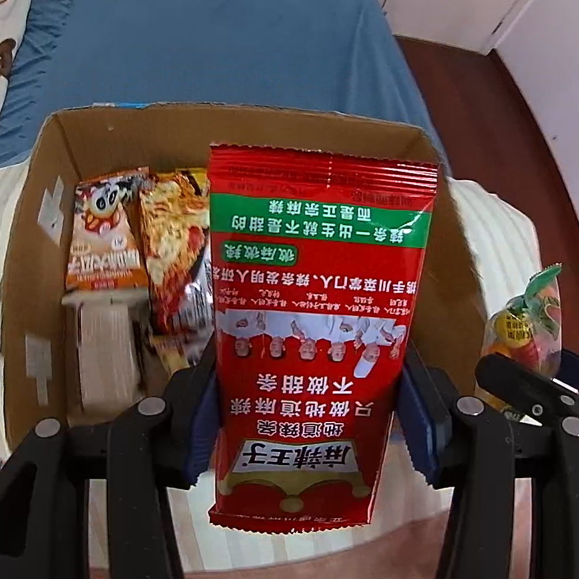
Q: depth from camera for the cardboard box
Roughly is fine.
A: 12 inches.
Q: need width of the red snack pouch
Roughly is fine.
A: 2 inches.
